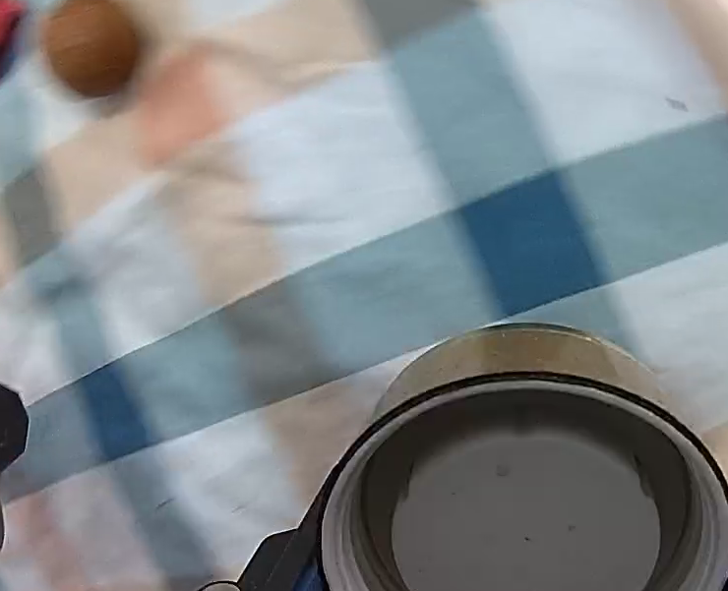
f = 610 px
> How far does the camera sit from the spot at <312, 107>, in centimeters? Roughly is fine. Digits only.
15
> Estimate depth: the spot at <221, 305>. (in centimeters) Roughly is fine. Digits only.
17
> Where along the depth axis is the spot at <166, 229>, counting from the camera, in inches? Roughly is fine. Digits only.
7
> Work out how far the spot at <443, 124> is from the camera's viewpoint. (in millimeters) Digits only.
142
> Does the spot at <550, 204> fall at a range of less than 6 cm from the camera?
No.
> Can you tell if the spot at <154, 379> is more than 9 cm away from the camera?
Yes.
